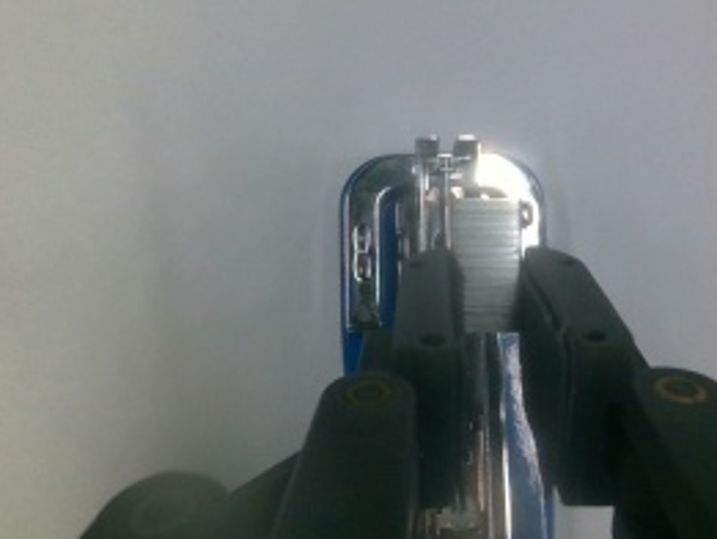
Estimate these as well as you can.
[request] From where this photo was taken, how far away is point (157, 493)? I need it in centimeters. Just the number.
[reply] 6.5
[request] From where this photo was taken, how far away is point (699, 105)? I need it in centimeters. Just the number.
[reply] 16.4
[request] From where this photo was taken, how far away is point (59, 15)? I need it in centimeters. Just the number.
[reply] 19.1
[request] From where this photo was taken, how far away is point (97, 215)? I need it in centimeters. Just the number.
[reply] 18.1
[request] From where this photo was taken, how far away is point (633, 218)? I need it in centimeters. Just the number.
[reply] 16.2
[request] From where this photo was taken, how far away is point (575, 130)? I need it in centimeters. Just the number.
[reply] 16.8
